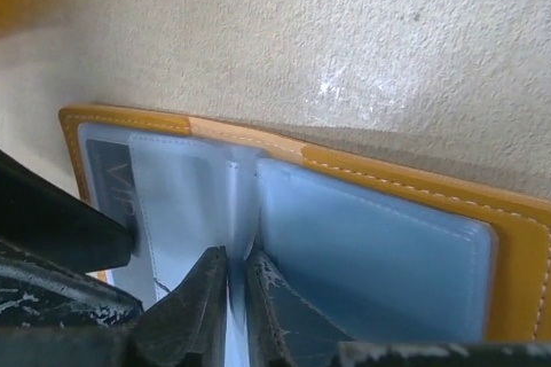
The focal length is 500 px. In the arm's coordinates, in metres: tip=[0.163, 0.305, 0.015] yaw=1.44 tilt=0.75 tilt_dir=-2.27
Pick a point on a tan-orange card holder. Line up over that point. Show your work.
Tan-orange card holder: pixel (536, 237)
Where the gripper would land: (239, 262)
Error right in the picture ≈ 0.072 m
Error up in the picture ≈ 0.035 m
Picture right, in the arm's axes = (cos(yaw), sin(yaw)) = (cos(1.44), sin(1.44)) = (0.130, 0.991)
Picture up, in the arm's axes = (-sin(yaw), cos(yaw)) = (-0.991, 0.130)
Move = error right · picture right + error up · picture up = 0.072 · (0.130, 0.991) + 0.035 · (-0.991, 0.130) = (-0.025, 0.076) m
Goal = tip + move = (0.163, 0.305) + (-0.025, 0.076) = (0.138, 0.381) m
Length of the move = √((-0.025)² + 0.076²) = 0.080 m
Lined up before the move (within 0.02 m)? 0.080 ≥ 0.02, so no
